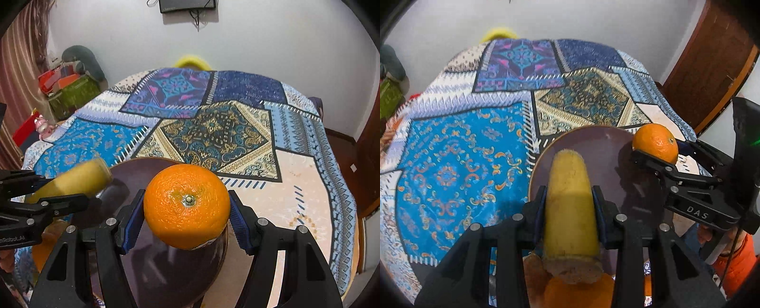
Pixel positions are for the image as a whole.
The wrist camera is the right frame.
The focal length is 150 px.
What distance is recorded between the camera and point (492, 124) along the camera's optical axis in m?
0.204

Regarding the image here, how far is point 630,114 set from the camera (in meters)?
0.281

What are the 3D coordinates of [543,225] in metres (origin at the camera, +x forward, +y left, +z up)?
(0.087, 0.017, -0.048)

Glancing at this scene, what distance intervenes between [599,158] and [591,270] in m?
0.143

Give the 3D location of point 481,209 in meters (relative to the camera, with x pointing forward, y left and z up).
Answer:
(0.132, 0.099, -0.063)

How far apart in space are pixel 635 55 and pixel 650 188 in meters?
1.673

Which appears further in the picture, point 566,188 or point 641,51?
point 641,51

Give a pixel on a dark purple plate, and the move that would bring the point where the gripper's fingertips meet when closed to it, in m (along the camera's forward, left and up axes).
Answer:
[608, 147], offset (0.065, -0.052, 0.043)

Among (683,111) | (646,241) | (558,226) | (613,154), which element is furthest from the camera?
(683,111)

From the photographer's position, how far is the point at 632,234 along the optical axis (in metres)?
0.062

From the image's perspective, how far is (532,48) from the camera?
0.328 meters

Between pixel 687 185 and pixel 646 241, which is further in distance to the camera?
pixel 687 185

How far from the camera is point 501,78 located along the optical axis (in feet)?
0.831

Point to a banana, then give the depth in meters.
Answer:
(570, 209), 0.089 meters

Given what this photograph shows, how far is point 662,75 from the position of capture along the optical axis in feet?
5.341

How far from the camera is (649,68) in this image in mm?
1470

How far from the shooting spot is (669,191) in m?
0.090

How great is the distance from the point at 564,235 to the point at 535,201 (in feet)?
0.101
